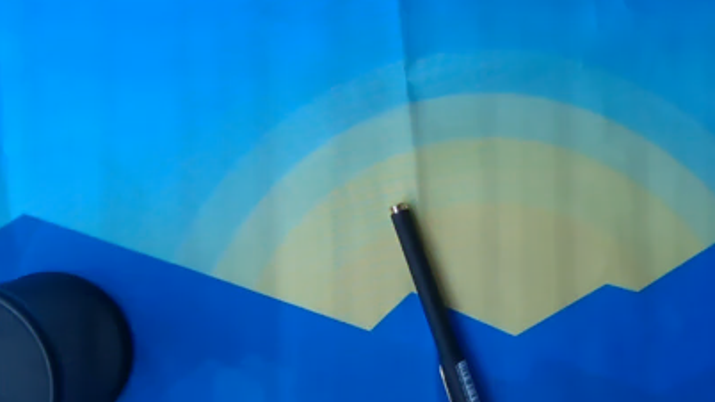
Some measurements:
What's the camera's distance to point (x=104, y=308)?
Around 41.8 cm
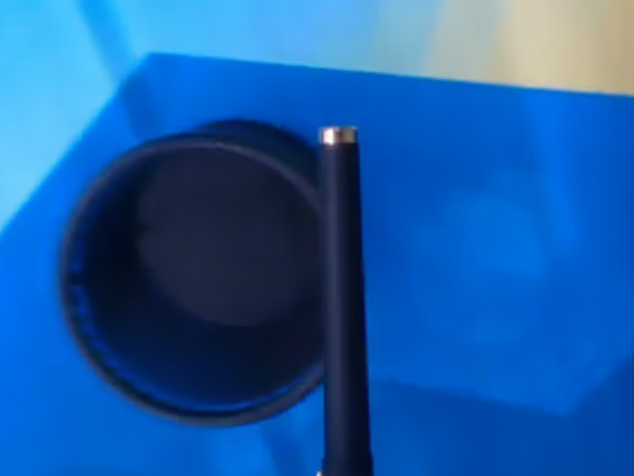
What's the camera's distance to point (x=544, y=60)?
Around 38.2 cm
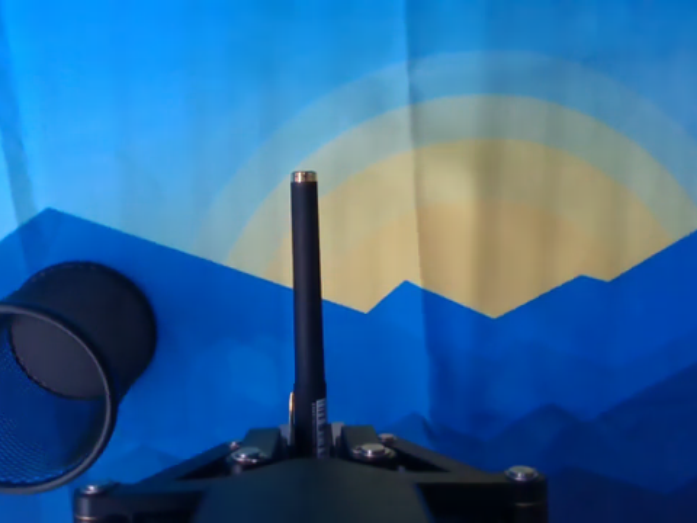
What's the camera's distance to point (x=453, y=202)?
Around 37.8 cm
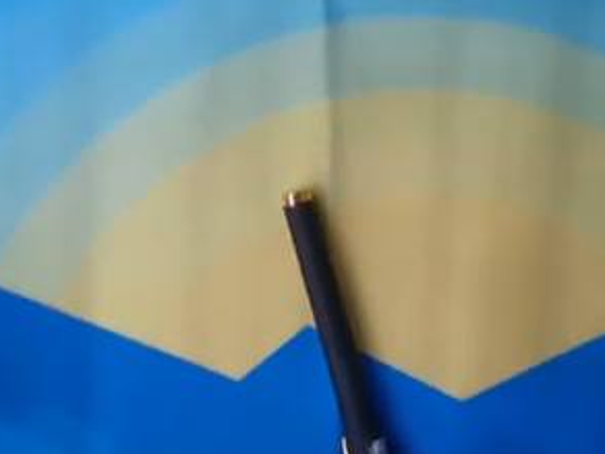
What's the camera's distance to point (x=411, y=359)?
Around 31.8 cm
